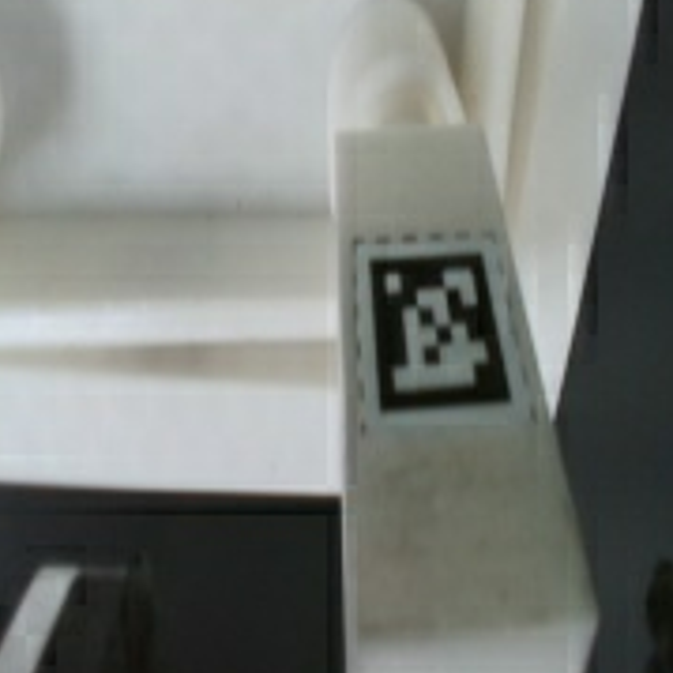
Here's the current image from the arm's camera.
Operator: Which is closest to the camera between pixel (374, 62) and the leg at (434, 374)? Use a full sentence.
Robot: Comparing pixel (374, 62) with the leg at (434, 374), the nearer to the camera is the leg at (434, 374).
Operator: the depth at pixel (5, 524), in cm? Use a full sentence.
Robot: In camera coordinates, pixel (5, 524) has a depth of 19.4 cm.
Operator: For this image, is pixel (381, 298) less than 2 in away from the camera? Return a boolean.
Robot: False
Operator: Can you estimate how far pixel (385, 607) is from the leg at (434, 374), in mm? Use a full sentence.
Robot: Taking depth into account, the leg at (434, 374) and pixel (385, 607) are 25 mm apart.
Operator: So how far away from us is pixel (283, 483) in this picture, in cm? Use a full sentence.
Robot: Pixel (283, 483) lies at roughly 16.0 cm from the camera.
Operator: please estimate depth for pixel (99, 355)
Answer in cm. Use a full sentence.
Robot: The depth of pixel (99, 355) is 14.5 cm.
